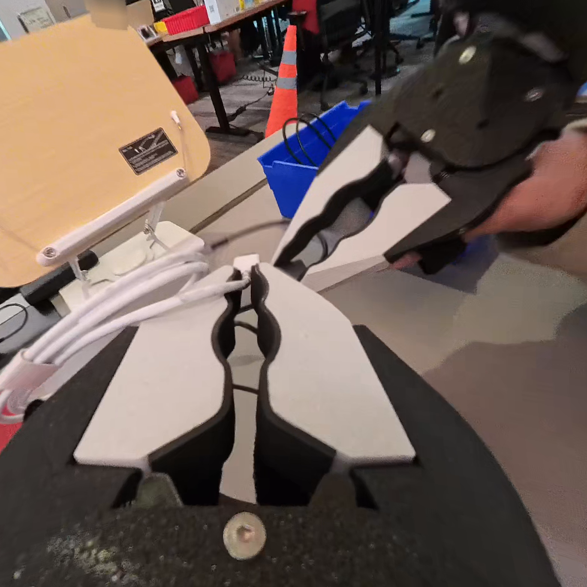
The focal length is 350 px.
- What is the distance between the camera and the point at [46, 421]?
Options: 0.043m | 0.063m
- 0.063m
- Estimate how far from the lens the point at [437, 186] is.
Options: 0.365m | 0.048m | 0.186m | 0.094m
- 0.186m
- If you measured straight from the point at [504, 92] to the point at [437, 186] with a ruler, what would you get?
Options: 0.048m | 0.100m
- 0.048m
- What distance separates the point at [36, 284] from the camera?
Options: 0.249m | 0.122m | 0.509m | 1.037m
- 0.509m
